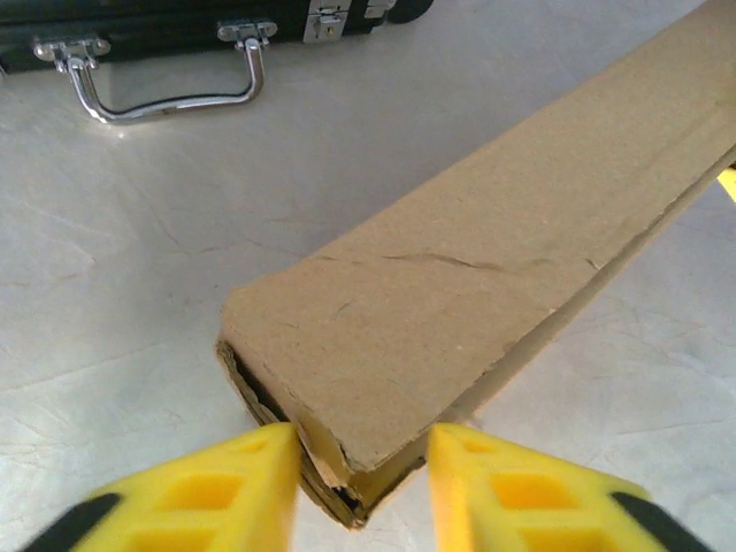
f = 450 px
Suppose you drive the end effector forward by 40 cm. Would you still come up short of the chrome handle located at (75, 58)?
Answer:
no
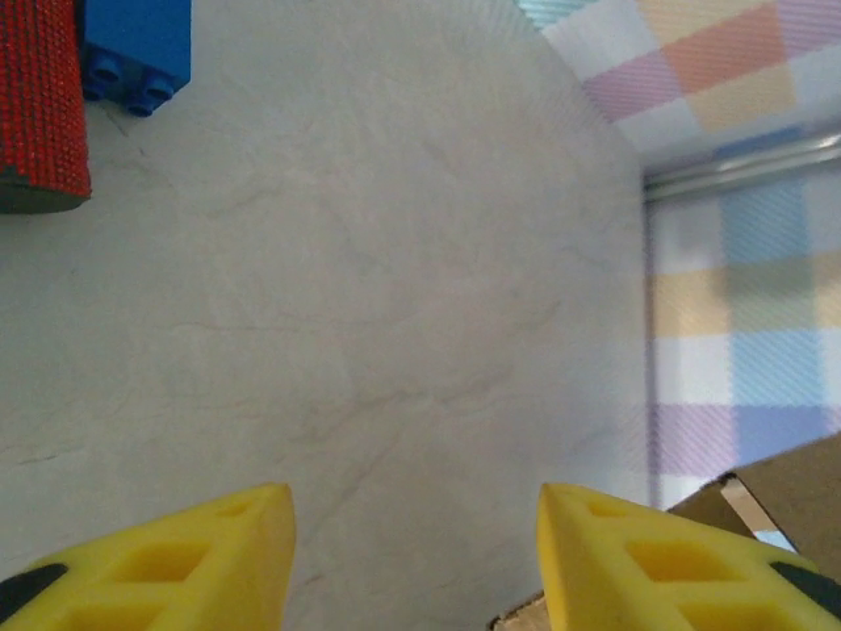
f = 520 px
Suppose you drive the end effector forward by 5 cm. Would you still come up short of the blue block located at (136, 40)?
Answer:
yes
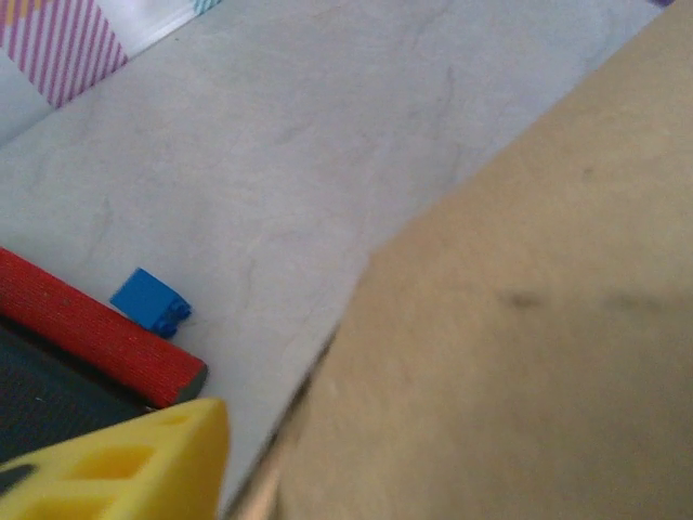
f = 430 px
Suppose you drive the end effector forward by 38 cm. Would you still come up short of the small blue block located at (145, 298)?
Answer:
no
